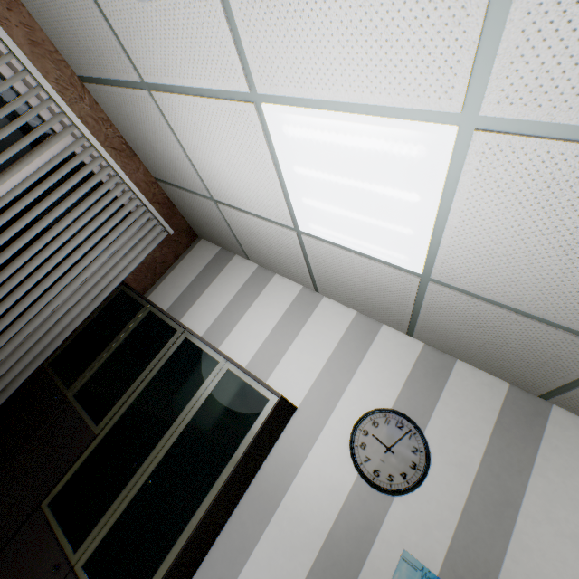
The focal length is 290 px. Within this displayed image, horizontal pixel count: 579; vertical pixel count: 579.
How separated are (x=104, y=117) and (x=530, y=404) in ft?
14.2

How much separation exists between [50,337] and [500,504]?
4051 mm

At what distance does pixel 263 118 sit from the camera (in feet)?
5.16

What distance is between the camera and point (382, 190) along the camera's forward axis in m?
1.47

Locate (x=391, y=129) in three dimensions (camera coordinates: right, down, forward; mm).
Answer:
(418, -656, 1188)

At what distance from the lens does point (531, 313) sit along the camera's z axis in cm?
154

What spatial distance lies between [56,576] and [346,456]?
206 cm

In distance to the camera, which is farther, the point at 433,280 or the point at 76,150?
the point at 76,150

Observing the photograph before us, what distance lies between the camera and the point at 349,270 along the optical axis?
232cm

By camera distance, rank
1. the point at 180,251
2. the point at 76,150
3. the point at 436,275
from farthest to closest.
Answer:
the point at 180,251, the point at 76,150, the point at 436,275

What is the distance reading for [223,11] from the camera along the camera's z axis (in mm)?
1208

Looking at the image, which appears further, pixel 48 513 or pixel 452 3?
pixel 48 513

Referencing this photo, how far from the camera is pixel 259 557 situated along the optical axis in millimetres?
2107

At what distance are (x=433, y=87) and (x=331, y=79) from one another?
15.8 inches

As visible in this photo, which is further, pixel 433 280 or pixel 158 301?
pixel 158 301

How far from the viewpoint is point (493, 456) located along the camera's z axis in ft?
6.84

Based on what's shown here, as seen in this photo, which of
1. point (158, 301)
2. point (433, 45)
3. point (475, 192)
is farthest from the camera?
point (158, 301)

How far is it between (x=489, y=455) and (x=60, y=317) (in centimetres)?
393

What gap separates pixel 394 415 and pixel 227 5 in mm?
2679

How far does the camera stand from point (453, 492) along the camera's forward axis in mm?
2033

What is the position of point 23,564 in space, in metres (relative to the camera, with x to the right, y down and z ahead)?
(-1.78, 1.85, 1.94)

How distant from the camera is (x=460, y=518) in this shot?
1.96 m

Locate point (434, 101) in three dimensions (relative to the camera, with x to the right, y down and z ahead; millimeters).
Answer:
(509, -659, 1016)
